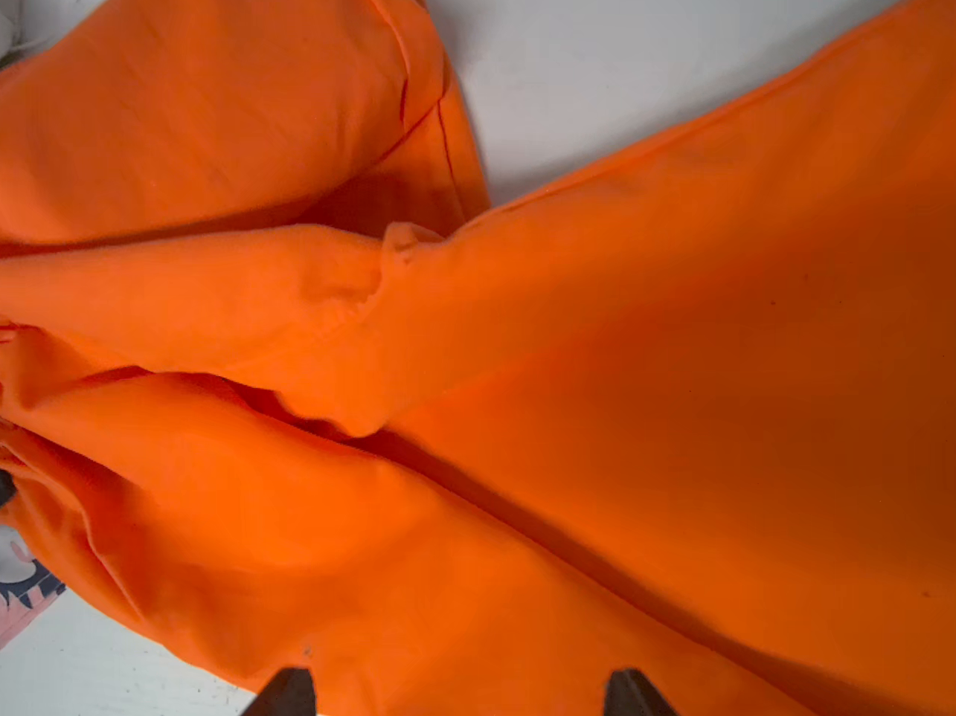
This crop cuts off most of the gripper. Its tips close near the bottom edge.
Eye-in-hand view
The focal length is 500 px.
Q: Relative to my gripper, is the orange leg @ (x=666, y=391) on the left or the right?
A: right
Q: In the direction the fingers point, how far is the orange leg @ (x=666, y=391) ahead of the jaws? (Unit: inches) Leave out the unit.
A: 3.8
